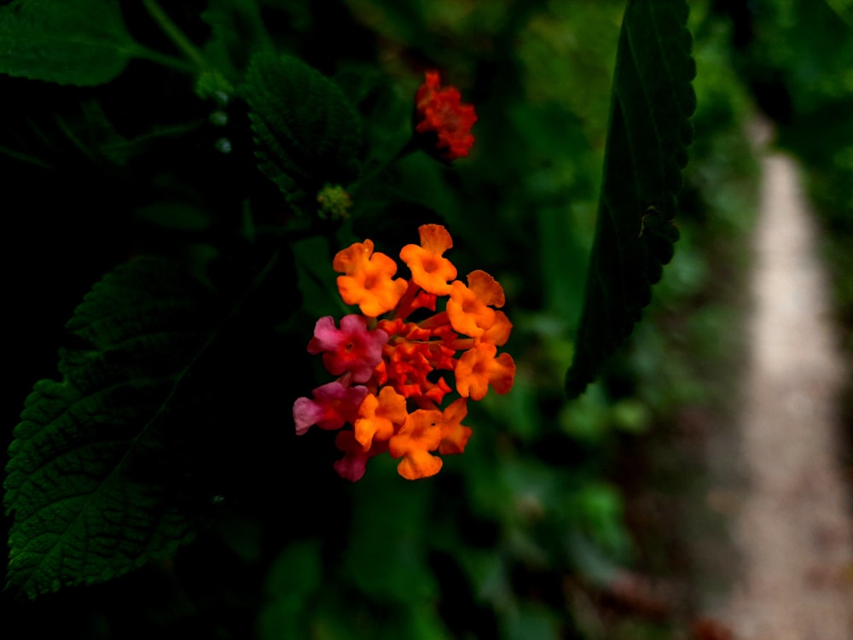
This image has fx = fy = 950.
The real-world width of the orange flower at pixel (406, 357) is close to 2.5 cm.
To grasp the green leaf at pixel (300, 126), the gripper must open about 1.9 cm.
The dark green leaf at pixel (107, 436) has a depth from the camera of 11.7 cm.
